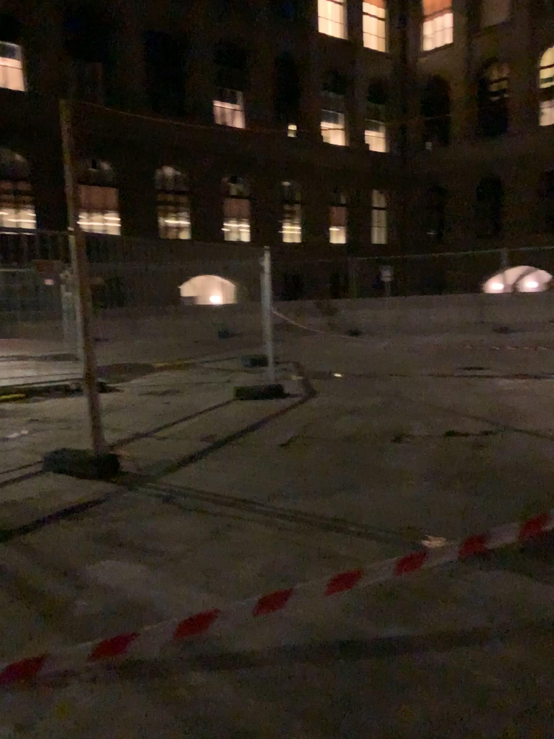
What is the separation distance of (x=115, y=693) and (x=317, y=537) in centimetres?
157

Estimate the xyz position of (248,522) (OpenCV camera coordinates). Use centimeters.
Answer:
(-17, 100, 381)

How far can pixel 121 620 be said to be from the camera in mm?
2719

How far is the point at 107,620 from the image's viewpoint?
107 inches

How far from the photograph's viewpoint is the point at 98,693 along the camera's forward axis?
87.9 inches

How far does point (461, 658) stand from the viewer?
2.32 meters

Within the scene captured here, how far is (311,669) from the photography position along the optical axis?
7.52 ft

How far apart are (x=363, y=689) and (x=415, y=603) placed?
0.68 meters

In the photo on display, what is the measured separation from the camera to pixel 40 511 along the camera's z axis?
4082mm

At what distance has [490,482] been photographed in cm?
427

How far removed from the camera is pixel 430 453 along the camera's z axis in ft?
16.2

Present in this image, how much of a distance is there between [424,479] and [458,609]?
1.72 meters

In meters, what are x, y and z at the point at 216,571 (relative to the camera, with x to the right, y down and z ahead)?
(-0.30, 1.08, 3.15)

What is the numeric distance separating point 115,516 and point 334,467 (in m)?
1.71

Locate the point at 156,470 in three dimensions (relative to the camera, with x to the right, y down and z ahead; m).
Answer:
(-0.96, 0.87, 4.90)

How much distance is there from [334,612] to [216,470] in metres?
2.30

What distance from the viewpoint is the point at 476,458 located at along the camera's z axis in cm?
474
